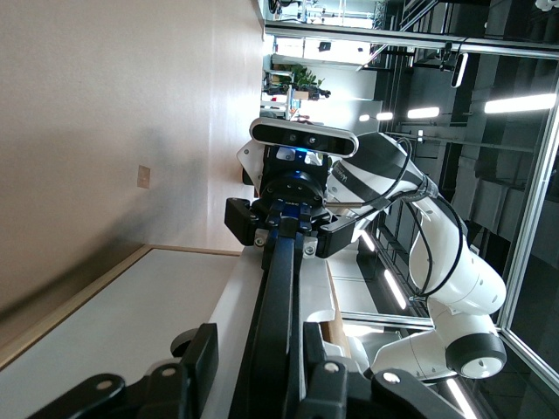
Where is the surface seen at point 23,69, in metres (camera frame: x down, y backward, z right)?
(-0.083, -0.195, -0.150)

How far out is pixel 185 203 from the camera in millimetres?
521

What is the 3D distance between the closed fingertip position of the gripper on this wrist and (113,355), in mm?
106

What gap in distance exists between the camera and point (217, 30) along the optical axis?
24.23 inches

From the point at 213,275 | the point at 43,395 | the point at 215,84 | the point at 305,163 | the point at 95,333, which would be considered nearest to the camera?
the point at 43,395

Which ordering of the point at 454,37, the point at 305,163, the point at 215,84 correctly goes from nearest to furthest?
the point at 305,163
the point at 215,84
the point at 454,37

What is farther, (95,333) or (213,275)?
(213,275)

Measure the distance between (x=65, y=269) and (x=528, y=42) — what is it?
5.348 ft

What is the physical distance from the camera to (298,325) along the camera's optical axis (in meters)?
0.15

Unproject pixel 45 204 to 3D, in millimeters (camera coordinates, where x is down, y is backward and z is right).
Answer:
(-6, -222, -156)

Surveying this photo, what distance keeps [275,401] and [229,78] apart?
0.75 m

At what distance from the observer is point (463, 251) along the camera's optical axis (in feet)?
1.83

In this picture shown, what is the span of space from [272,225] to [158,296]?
0.12 meters

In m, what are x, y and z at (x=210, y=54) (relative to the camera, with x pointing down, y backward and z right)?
(-0.275, -0.583, -0.125)

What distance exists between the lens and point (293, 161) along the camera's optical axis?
0.961 feet

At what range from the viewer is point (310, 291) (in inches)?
8.11

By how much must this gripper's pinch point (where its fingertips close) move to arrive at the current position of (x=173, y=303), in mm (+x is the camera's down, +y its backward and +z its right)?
(9, -104, -76)

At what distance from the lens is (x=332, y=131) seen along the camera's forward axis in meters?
0.28

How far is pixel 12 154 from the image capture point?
0.630ft

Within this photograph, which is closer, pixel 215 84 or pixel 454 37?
pixel 215 84

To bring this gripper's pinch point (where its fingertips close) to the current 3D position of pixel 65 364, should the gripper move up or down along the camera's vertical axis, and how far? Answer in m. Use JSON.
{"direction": "down", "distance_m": 0.027}

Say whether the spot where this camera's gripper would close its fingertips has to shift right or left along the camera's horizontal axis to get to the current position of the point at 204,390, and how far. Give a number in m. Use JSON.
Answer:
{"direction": "left", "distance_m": 0.020}

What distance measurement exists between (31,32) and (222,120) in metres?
0.53

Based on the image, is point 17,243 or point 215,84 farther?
point 215,84

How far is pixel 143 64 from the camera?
342 mm

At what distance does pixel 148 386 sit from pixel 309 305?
102 mm

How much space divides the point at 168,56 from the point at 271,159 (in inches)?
8.60
